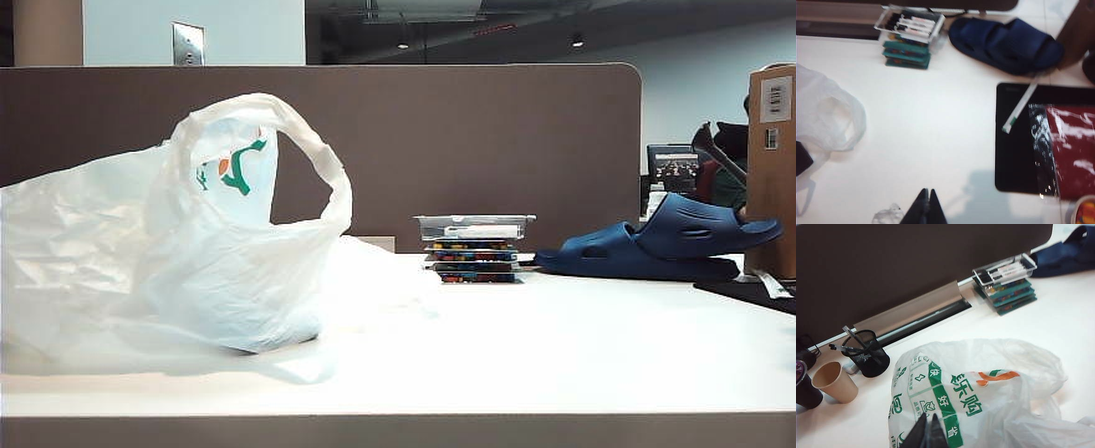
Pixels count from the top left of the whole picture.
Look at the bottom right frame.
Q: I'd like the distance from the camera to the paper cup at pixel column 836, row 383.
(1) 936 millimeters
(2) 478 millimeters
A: (2)
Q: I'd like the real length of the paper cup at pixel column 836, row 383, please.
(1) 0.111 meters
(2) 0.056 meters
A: (1)
